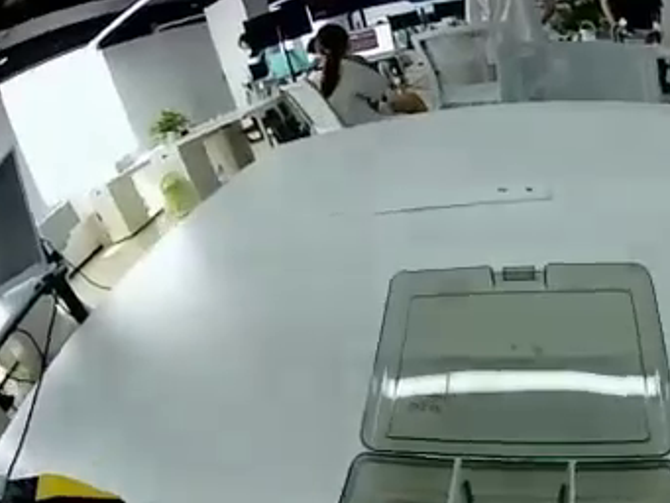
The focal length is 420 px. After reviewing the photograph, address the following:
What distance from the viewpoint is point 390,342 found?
0.798 feet

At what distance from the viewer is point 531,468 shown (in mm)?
151

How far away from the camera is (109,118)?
4505 mm

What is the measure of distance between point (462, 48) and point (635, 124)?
122.4cm

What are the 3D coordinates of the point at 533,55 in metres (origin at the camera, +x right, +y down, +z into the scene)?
(0.473, -0.538, 0.907)

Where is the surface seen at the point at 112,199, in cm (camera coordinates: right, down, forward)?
(-246.5, -69.6, 413.3)

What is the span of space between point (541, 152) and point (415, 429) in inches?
22.04

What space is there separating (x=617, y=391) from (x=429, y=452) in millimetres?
104

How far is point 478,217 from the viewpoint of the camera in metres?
0.466

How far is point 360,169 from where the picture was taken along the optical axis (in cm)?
76.6

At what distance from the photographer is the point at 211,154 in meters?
4.236

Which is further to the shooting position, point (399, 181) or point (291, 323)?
point (399, 181)

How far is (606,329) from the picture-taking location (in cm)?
19.0

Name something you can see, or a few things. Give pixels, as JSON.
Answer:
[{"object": "clear fixture box", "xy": [523, 350]}]

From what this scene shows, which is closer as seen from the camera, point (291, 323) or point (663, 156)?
point (291, 323)

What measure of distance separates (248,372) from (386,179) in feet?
1.359

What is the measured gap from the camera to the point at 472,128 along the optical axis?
0.817m

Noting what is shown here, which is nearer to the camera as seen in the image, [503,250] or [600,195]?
[503,250]
